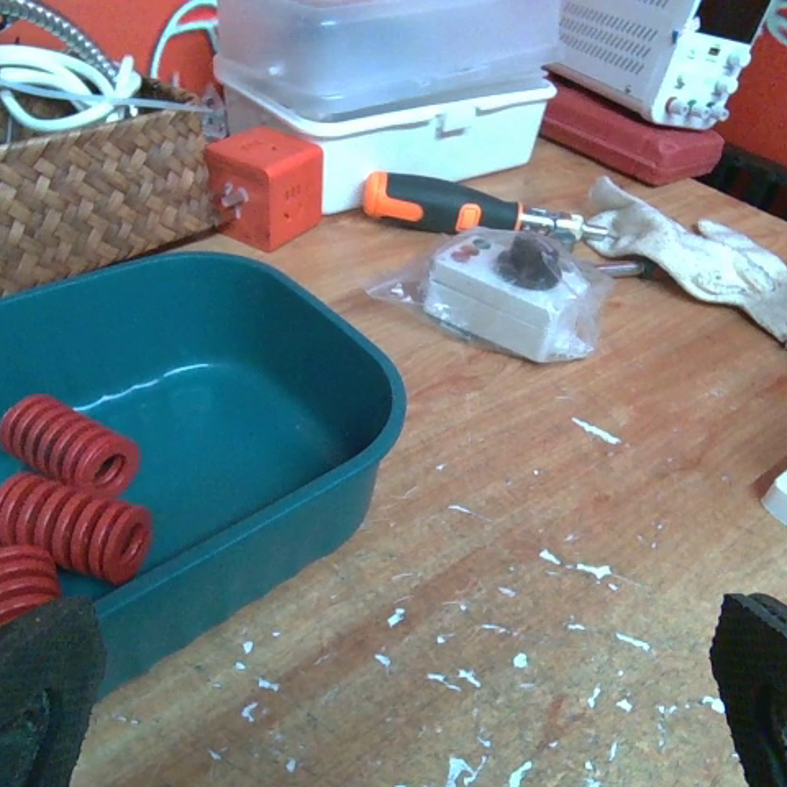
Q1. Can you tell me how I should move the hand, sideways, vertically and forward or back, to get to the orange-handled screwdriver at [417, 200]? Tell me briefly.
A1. Shift 0.6cm to the right, 0.3cm up and 40.9cm forward.

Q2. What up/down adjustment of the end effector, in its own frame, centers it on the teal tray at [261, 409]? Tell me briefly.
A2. It's 6.9cm down.

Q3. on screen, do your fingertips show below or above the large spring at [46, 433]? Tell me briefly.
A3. The fingertips appear below the large spring at [46, 433] in the picture.

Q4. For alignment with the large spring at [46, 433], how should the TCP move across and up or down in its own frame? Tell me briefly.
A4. Move the gripper 14.7cm to the left and 5.2cm down.

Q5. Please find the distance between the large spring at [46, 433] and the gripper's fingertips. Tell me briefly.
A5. Looks like 22.0cm.

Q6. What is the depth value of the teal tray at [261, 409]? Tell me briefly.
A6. It's 31.9cm away.

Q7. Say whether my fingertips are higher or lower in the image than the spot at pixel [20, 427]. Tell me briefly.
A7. In the image, the fingertips appear lower than the spot at pixel [20, 427].

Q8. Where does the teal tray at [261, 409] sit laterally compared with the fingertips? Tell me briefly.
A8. Maybe 7.3cm to the left.

